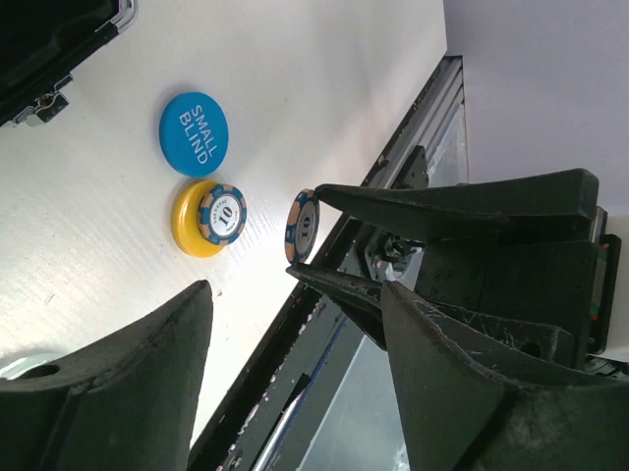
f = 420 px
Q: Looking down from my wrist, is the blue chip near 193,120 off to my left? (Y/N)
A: Y
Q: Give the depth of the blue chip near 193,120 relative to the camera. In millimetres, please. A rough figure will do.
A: about 246 mm
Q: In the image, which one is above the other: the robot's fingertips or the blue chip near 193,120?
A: the blue chip near 193,120
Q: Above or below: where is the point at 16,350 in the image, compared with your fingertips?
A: below
